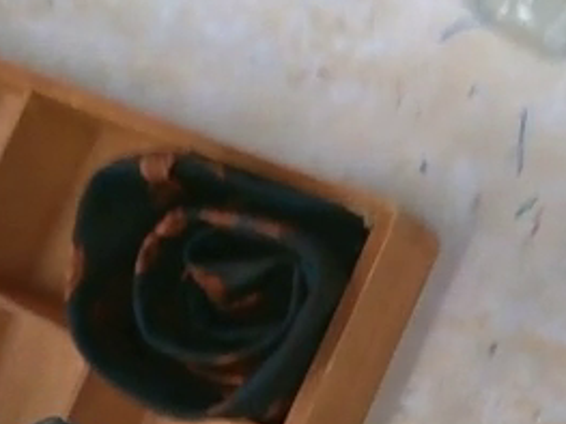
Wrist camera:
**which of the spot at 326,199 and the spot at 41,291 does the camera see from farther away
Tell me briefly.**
The spot at 41,291 is farther.

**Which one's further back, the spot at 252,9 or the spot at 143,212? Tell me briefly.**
The spot at 252,9 is deeper.

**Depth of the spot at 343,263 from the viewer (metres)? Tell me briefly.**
I'd estimate 0.312 metres.

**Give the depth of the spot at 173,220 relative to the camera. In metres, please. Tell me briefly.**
Roughly 0.329 metres.

